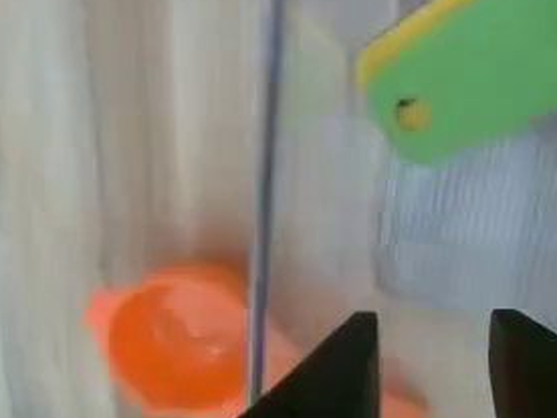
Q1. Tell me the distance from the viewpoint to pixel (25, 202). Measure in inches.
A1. about 10.9 in

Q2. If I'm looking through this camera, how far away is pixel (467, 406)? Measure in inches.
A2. about 9.9 in

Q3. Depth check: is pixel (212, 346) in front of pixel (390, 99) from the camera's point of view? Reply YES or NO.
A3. NO

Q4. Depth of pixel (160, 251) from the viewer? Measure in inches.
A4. about 10.5 in

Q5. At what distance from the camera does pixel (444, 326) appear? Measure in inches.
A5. about 9.6 in

